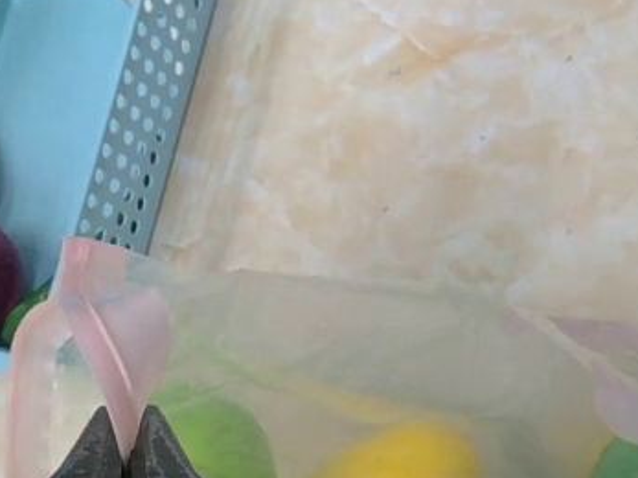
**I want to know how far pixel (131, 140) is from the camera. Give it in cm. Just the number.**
45.6

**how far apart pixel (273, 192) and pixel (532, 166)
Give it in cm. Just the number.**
13.9

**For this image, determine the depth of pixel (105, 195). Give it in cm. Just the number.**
43.7

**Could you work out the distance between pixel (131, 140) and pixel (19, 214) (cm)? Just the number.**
13.5

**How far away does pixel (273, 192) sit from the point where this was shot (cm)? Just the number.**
47.4

